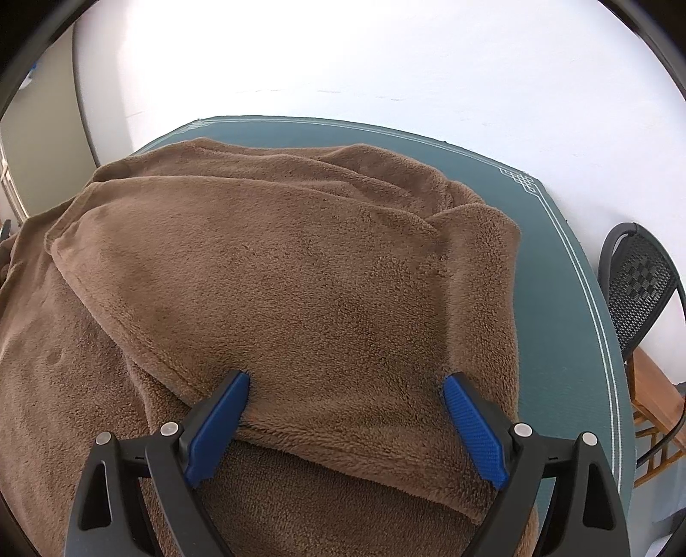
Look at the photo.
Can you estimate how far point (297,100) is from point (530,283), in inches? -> Looks like 22.0in.
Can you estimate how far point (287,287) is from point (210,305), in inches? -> Looks like 1.7in.
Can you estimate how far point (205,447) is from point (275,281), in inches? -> Looks like 3.6in.
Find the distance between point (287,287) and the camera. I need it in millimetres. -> It's about 136mm away.
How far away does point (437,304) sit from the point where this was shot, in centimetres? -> Somewhere near 13.6cm.
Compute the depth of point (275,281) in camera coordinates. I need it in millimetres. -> I'd say 137mm.
